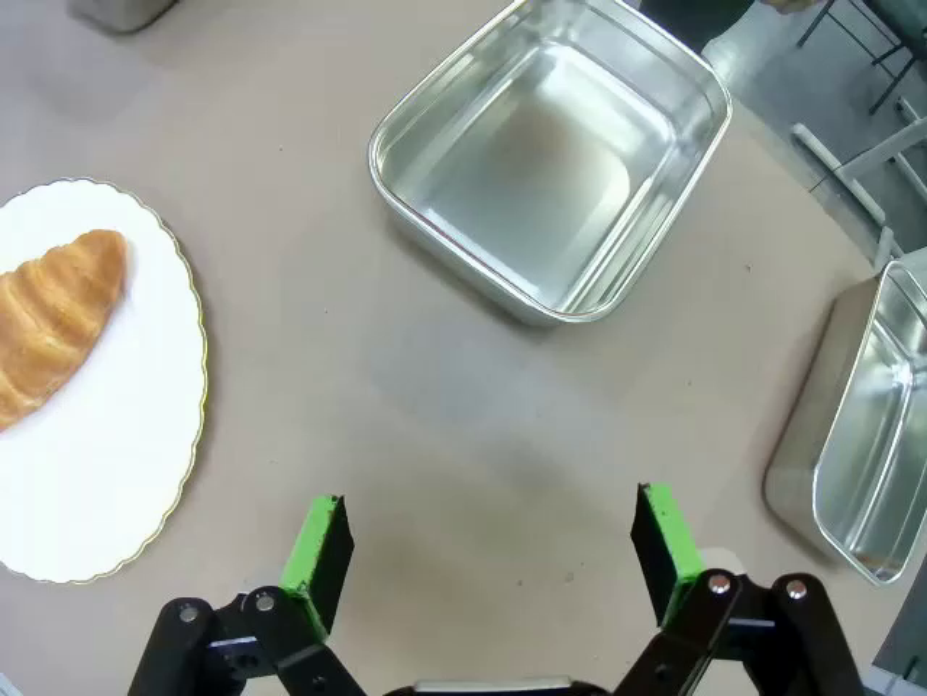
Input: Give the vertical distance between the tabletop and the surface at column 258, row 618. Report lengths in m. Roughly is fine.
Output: 0.15 m
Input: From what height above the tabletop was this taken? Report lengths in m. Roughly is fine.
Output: 0.25 m
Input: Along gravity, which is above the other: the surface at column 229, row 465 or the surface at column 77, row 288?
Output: The surface at column 77, row 288
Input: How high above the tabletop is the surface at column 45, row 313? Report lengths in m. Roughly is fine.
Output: 0.04 m
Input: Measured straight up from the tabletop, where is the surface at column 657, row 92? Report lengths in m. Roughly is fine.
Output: 0.02 m
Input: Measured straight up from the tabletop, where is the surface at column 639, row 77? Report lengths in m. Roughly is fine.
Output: 0.02 m
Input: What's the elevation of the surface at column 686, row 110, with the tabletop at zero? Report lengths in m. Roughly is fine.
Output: 0.03 m
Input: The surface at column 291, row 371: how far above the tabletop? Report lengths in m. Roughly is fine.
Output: 0.00 m
